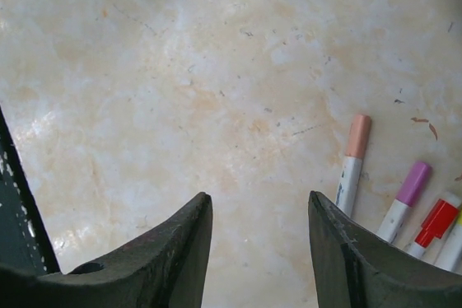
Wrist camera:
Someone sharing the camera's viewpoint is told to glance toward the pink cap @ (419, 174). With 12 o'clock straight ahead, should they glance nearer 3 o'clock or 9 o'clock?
3 o'clock
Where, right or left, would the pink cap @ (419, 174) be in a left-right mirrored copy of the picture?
left
